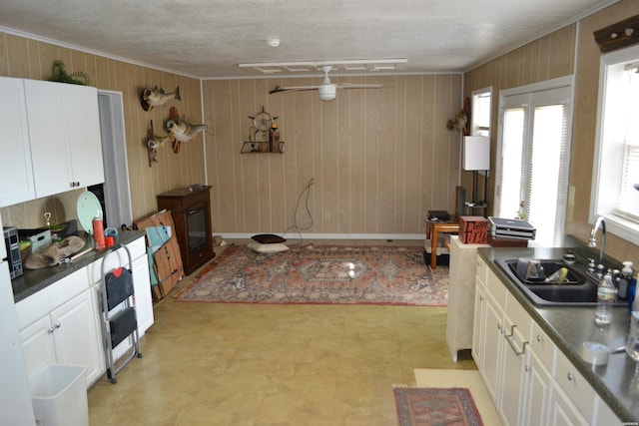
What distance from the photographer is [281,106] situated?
6.90 meters

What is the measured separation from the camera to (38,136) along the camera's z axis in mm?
3127

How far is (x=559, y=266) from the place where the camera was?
288cm

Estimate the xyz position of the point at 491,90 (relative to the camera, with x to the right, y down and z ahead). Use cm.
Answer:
(187, -133, 519)

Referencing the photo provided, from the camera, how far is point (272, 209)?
283 inches

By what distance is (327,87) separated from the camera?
4781 mm

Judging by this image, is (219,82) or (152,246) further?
(219,82)

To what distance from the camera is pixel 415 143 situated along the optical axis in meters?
6.81

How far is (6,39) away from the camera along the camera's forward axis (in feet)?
10.7

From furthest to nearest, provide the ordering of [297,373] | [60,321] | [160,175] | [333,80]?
1. [333,80]
2. [160,175]
3. [297,373]
4. [60,321]

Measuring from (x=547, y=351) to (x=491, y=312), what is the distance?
846 millimetres

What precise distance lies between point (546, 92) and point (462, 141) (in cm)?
301

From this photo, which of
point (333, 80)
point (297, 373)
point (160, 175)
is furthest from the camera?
point (333, 80)

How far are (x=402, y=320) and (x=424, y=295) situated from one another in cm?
68

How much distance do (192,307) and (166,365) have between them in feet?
3.63

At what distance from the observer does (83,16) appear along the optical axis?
297 centimetres

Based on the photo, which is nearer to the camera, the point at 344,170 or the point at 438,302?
the point at 438,302

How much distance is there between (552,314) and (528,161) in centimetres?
229

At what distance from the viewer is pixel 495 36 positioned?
12.8 ft

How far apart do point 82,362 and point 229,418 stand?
3.36ft

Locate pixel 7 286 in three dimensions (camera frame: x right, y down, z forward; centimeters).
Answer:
(-141, 33, 216)

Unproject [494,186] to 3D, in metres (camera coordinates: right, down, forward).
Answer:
(1.82, -0.28, 4.97)

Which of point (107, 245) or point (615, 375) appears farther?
point (107, 245)
